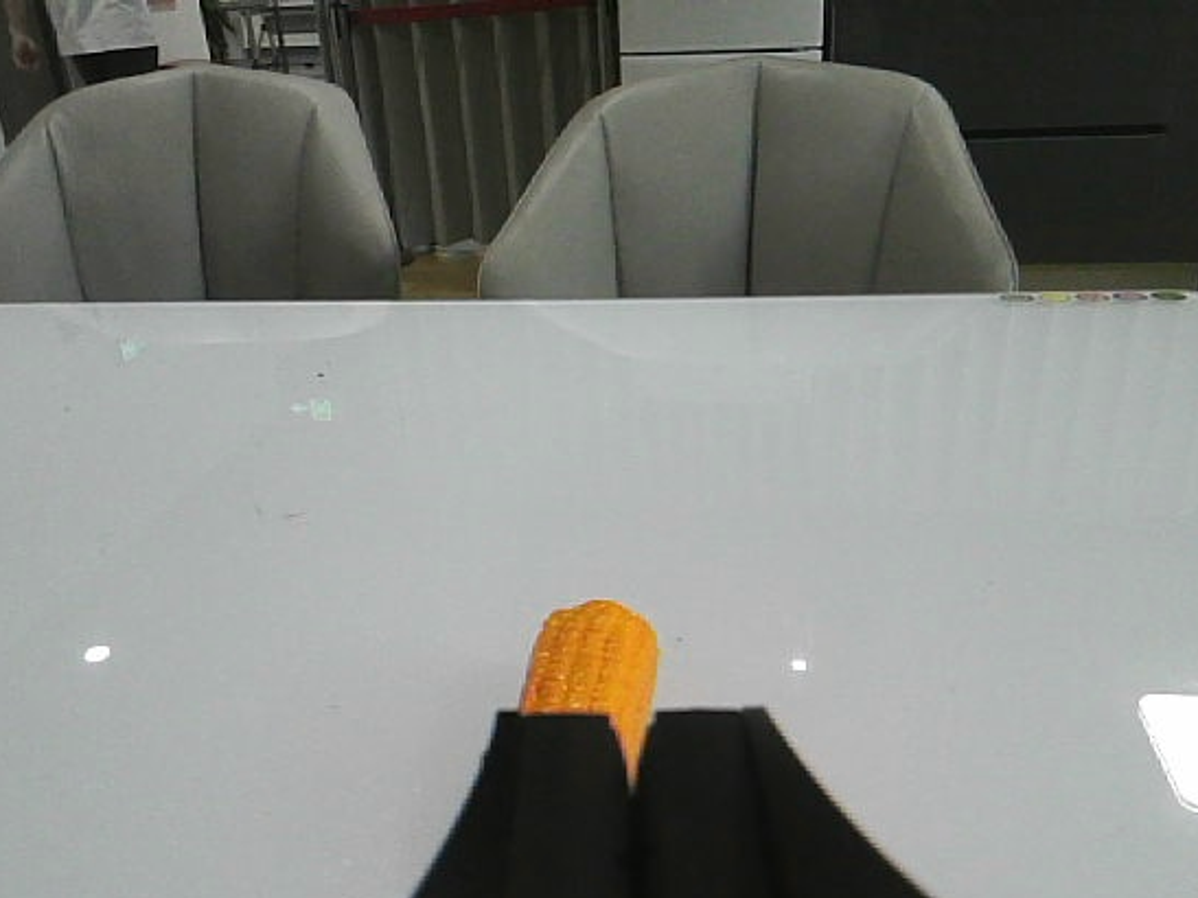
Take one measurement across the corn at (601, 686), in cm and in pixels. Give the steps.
Physical span ≈ 4.4 cm
Edge pixels: (528, 666), (653, 700)
Span in pixels = √((653 - 528)² + (700 - 666)²) = 130 px
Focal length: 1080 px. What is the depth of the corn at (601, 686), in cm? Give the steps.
Depth = focal length · physical span / span in pixels = 1080 · 4.4 / 130 = 36.6 cm
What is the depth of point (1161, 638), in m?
0.438
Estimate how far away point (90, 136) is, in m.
1.178
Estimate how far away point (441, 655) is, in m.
0.446
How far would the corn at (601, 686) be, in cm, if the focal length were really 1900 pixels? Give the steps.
Depth = focal length · physical span / span in pixels = 1900 · 4.4 / 130 = 64.3 cm
